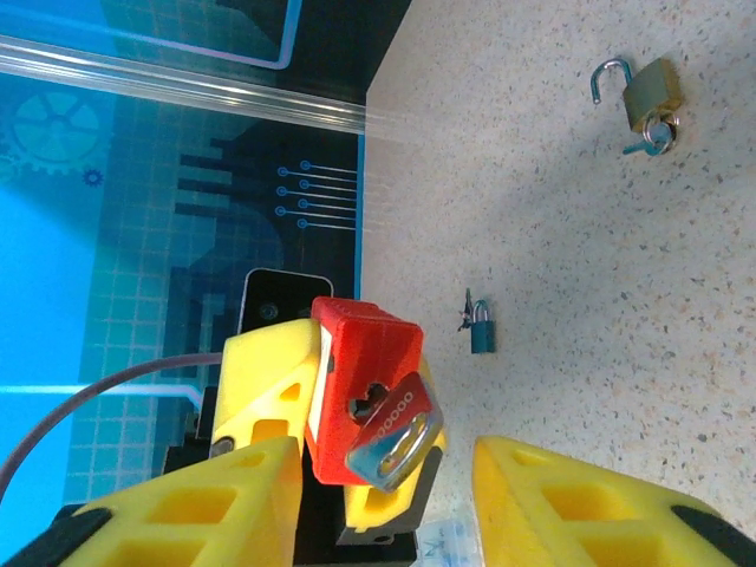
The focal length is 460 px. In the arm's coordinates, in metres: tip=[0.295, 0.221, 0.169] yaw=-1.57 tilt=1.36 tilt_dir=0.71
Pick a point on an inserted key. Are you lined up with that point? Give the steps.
Inserted key: at (401, 436)
Where the gripper would land if it went straight down: (386, 460)
Offset right in the image ~ 0.008 m
Offset up in the image ~ 0.004 m
Image right, in the arm's axes = (cos(yaw), sin(yaw)) = (cos(-1.57), sin(-1.57)) = (0.001, -1.000)
Image up, in the arm's axes = (-sin(yaw), cos(yaw)) = (1.000, 0.001)
Move = offset right * image right + offset up * image up = 0.008 * (0.001, -1.000) + 0.004 * (1.000, 0.001) = (0.004, -0.008) m
Goal = tip + move = (0.295, 0.221) + (0.004, -0.008) = (0.299, 0.213) m
Length of the move = sqrt(0.004**2 + (-0.008)**2) = 0.009 m
Lined up (within 0.02 m)? 0.009 < 0.02, so yes
